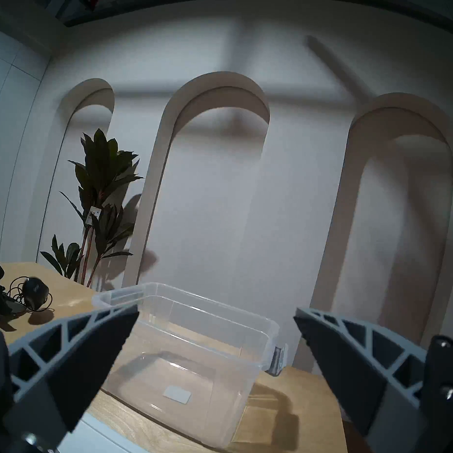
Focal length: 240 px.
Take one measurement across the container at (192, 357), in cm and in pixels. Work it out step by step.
True size: about 23.5 cm
Edge pixels: (152, 417), (193, 294)
Size in pixels = sqrt((193 - 152)^2 + (417 - 294)^2) = 130 px
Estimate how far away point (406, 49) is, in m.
1.225
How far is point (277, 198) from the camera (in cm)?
144.2
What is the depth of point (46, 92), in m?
2.180
